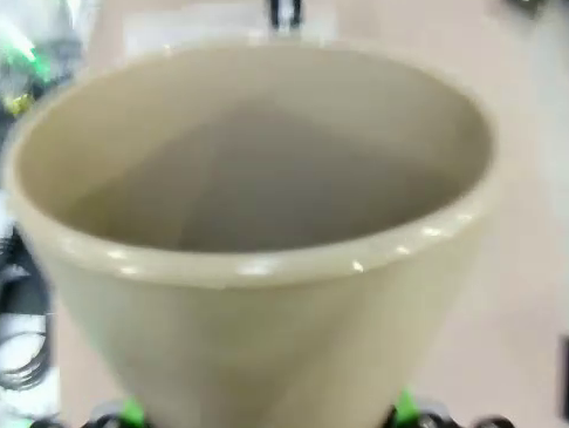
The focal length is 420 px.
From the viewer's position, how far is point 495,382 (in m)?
0.41

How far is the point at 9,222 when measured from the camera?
0.58 metres

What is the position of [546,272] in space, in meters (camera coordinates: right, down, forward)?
(0.311, 0.066, 0.437)

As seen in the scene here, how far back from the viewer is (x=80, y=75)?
1.565 feet

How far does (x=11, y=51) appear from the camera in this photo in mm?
591

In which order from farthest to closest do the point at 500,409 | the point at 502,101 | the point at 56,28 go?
the point at 56,28 > the point at 502,101 > the point at 500,409

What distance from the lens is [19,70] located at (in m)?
0.60

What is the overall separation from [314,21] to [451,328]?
1.303ft

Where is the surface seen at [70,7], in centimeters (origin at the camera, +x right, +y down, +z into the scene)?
(-38.7, -38.2, 64.9)

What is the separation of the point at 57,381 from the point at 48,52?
0.54 m

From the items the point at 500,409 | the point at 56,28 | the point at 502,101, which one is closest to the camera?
the point at 500,409

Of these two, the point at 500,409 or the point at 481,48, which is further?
the point at 481,48

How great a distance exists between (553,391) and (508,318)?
0.12m

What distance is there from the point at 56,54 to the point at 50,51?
0.56 inches

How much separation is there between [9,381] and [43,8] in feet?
2.02

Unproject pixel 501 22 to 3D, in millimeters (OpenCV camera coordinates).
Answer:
(310, -276, 514)

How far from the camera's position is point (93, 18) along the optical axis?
0.50 meters

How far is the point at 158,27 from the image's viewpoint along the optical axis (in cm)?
49.3

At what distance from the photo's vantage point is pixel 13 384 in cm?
52.7

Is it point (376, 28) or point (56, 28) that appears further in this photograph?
point (56, 28)

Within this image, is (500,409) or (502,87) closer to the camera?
(500,409)

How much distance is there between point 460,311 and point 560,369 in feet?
0.54

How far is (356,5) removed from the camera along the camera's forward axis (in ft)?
1.67
